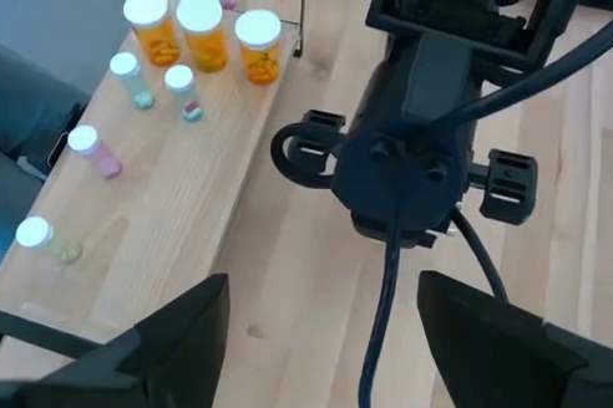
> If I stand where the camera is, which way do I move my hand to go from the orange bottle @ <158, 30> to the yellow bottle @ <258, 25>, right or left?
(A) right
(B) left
A
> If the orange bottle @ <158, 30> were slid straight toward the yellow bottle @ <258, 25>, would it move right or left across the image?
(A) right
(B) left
A
